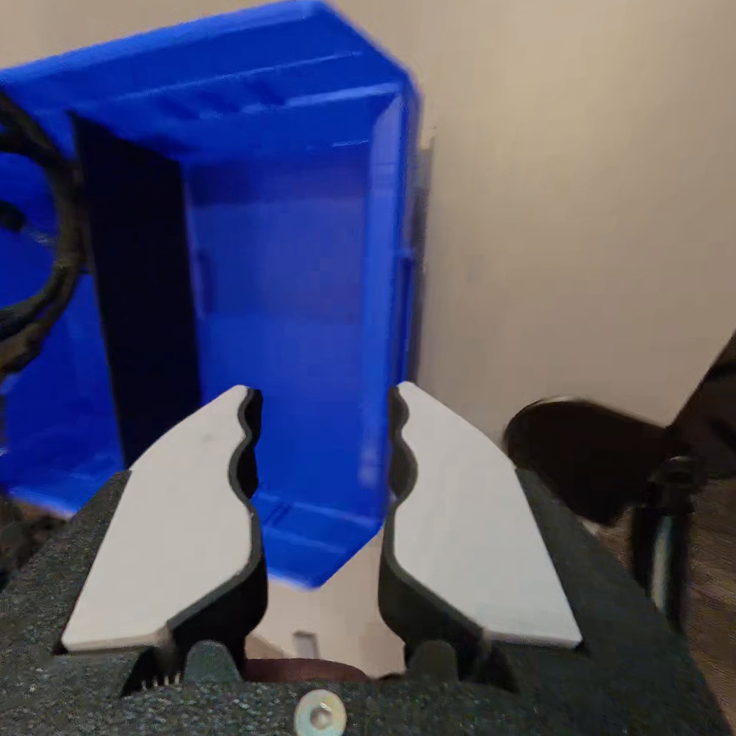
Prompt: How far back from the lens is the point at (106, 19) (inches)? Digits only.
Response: 11

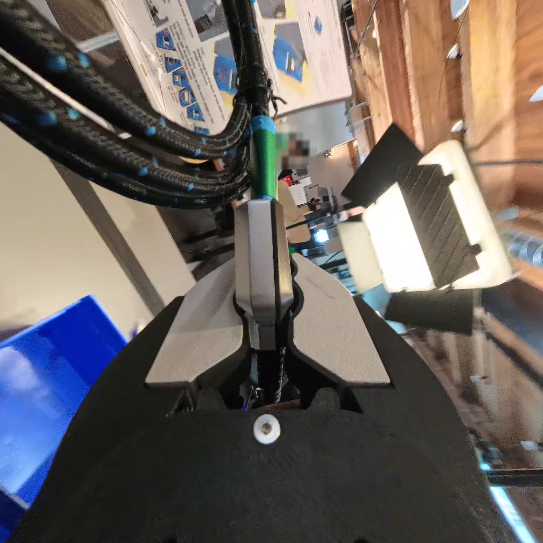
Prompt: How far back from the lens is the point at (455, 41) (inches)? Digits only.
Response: 117

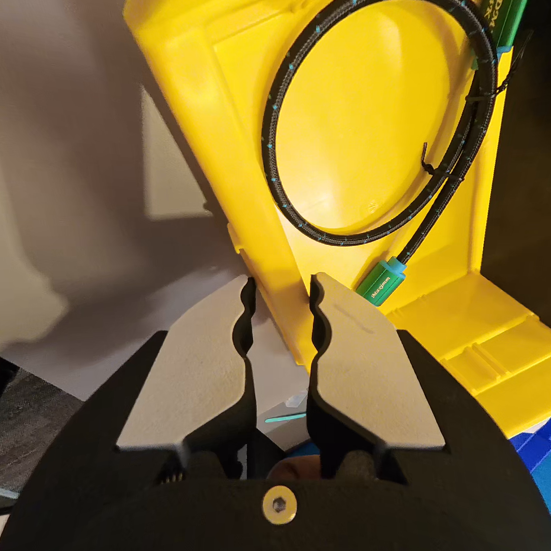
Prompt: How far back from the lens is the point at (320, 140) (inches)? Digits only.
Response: 6

